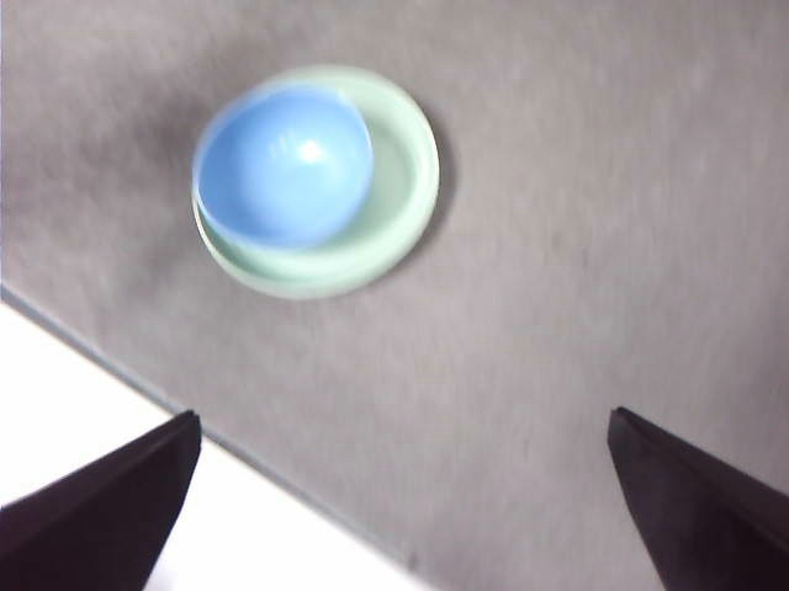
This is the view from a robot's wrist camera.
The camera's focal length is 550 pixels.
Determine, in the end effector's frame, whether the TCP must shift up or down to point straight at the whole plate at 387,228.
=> down
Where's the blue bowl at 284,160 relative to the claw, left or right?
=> left
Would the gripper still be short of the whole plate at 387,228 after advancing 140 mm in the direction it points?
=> yes
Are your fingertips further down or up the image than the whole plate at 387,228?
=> down
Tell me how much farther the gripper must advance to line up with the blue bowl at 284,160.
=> 36.4 cm
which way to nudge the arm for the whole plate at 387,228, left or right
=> left
